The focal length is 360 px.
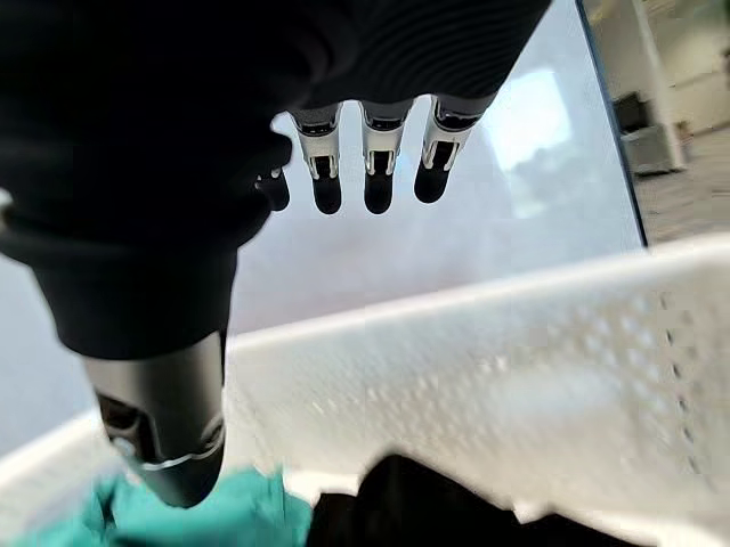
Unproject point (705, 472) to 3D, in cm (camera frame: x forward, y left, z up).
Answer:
(19.0, -19.2, -9.7)

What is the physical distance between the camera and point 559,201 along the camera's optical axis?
422 millimetres

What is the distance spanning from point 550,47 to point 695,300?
0.351m

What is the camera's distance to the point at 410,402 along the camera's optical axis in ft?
0.963

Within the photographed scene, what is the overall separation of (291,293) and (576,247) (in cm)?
36.9

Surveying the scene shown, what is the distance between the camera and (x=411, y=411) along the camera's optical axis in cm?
29.6

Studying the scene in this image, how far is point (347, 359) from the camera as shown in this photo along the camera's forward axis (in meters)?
0.317

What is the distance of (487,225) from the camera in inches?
17.53

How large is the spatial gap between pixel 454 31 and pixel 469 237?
407 millimetres

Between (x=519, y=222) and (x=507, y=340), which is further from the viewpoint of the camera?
(x=519, y=222)

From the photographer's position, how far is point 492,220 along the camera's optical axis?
17.44 inches

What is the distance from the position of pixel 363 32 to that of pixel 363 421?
1.026 ft

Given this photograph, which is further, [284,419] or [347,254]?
[347,254]

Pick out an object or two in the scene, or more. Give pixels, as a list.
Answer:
- teal cloth (227, 514)

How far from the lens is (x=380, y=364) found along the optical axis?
29.9cm

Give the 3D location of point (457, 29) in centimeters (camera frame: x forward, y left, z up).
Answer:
(6.8, -2.1, 4.9)

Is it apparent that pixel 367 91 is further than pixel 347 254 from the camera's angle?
No

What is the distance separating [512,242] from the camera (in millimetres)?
442
